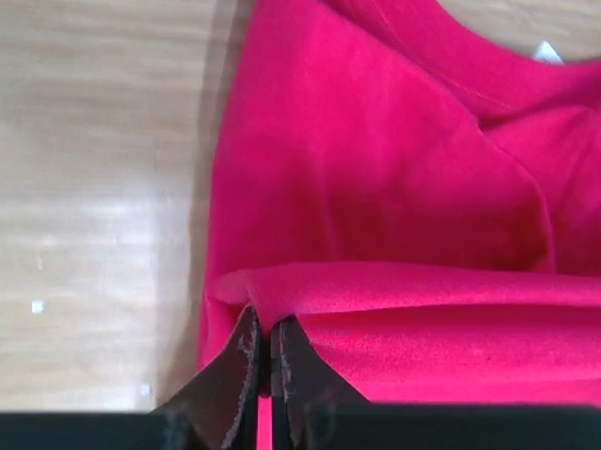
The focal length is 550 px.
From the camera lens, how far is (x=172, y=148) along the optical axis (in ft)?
0.612

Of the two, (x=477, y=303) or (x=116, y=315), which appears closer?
(x=477, y=303)

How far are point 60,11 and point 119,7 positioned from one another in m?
0.017

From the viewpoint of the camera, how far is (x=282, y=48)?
0.578ft

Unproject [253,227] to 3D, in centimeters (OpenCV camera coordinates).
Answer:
(-1.7, 0.1, 19.3)

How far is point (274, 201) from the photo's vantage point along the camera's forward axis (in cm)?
19.4

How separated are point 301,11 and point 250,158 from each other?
0.049 m

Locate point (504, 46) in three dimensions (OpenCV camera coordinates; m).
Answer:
(0.076, -0.067, 0.211)

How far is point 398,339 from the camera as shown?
0.172 meters

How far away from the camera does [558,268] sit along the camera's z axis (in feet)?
0.811

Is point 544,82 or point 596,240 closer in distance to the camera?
point 544,82

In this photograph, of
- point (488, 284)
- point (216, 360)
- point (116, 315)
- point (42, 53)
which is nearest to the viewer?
point (216, 360)

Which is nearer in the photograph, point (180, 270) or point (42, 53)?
point (42, 53)

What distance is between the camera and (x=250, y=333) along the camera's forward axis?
0.393ft

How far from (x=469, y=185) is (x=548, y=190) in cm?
3.9

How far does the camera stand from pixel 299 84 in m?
0.182

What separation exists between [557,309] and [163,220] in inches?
5.71

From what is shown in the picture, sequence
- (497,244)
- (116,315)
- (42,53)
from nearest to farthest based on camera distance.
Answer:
(42,53), (116,315), (497,244)

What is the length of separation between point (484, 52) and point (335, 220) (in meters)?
0.082

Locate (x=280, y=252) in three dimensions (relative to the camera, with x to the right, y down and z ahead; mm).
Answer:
(-7, 10, 199)

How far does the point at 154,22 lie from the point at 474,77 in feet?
0.381

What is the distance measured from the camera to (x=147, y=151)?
184mm

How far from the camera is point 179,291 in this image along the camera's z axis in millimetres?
212
